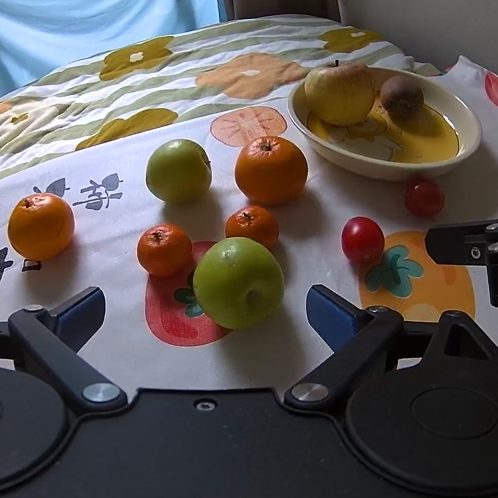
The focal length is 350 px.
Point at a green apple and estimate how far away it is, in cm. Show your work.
Position in the image: (239, 285)
Edge pixels: (213, 246), (263, 320)
Span in pixels = √((263 − 213)² + (320 − 246)²) = 89 px
Real span ≈ 5.1 cm
Depth = focal length × real span / span in pixels = 350 × 5.1 / 89 = 20.1 cm
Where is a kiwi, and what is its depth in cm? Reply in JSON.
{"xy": [402, 99], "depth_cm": 30.2}
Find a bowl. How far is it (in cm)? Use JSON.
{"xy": [381, 148], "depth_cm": 29.7}
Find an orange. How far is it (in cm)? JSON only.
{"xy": [41, 222], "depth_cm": 25.9}
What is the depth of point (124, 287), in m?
0.249
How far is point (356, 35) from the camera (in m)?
0.945
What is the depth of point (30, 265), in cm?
28.0
